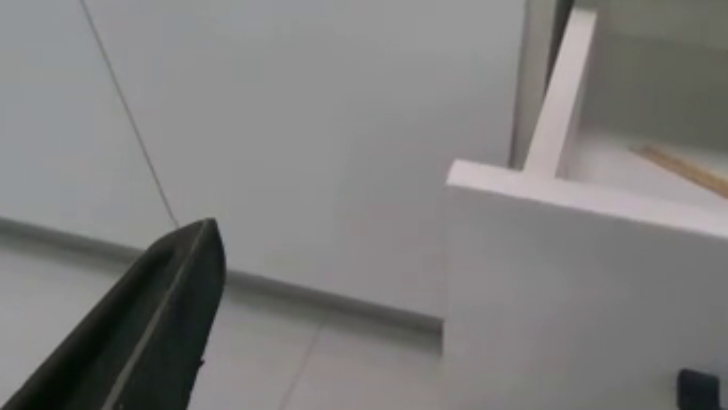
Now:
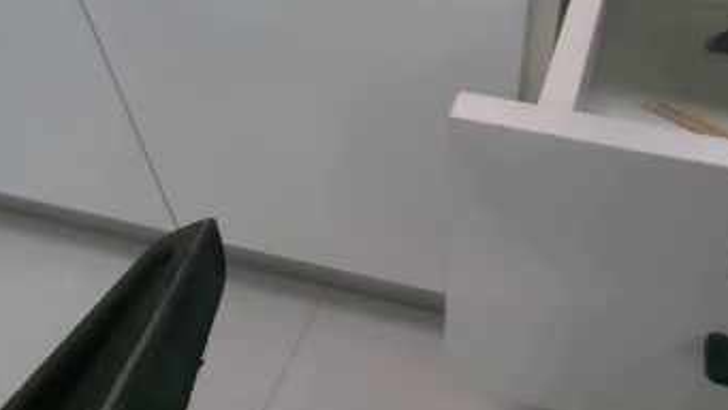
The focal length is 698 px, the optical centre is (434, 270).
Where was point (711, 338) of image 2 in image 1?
[683, 374]
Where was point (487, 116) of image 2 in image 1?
[480, 183]
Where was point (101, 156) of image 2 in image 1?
[115, 188]
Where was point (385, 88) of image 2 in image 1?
[387, 130]
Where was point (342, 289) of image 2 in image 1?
[344, 312]
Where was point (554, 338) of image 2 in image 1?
[543, 372]
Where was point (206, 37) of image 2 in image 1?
[218, 81]
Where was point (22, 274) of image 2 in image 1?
[34, 297]
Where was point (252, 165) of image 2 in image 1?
[260, 198]
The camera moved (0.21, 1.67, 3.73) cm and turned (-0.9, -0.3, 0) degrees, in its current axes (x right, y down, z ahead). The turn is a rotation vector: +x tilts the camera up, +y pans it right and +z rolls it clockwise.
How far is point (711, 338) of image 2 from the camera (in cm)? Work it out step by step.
Same point in image 1: (683, 374)
Lens distortion: small
With the camera's turn undone = (683, 374) rotated by (0.9, 0.3, 0) degrees = (687, 363)
Shift in y = 363 - 338 = 25 px
Pixels from centre = 363 - 270 = 93 px
Depth = (focal length * move down - pixels from centre * move ahead) / shift = (698 * 1.67 - 93 * 3.73) / 25 = (1165.66 - 346.89) / 25 = 818.77 / 25 = 32.8 cm
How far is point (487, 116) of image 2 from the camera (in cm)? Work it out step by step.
Same point in image 1: (480, 183)
Lens distortion: small
With the camera's turn undone = (480, 183) rotated by (0.9, 0.3, 0) degrees = (484, 172)
Shift in y = 172 - 116 = 56 px
Pixels from centre = 172 - 270 = -98 px
Depth = (focal length * move down - pixels from centre * move ahead) / shift = (698 * 1.67 - (-98) * 3.73) / 56 = (1165.66 - (-365.54)) / 56 = 1531.2 / 56 = 27.3 cm
